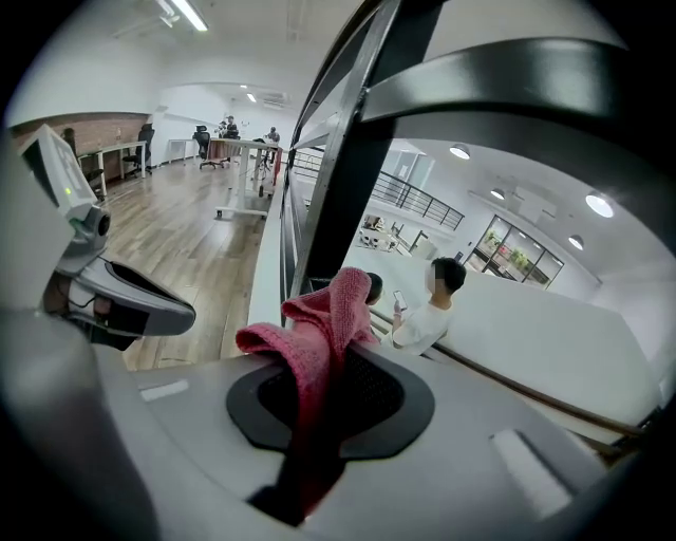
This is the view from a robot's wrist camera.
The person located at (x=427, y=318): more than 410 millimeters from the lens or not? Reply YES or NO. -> YES
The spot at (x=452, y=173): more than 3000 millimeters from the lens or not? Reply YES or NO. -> YES
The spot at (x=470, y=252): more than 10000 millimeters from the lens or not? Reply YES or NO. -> NO
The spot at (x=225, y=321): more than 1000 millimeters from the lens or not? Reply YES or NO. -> NO
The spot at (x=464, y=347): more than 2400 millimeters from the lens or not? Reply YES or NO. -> NO
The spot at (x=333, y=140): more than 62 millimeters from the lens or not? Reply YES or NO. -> YES
